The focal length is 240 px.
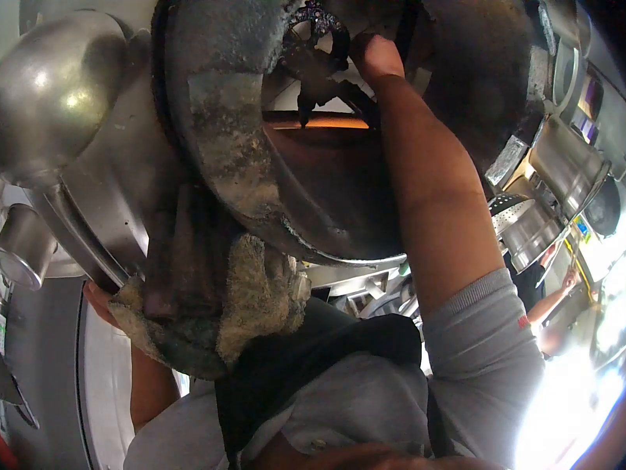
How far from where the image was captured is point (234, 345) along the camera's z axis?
7.75 inches

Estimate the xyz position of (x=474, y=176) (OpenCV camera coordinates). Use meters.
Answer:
(0.171, -0.056, 0.203)

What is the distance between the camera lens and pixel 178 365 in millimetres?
169

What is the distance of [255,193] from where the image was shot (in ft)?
0.50

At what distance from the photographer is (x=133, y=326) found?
150 millimetres

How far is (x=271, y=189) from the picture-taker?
15.6cm

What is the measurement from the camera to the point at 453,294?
0.543 feet

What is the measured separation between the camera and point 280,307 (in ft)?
0.67

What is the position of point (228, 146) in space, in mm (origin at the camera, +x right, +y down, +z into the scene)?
(-47, -50, 123)

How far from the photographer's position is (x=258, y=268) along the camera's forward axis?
20.3cm

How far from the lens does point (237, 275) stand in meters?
0.18
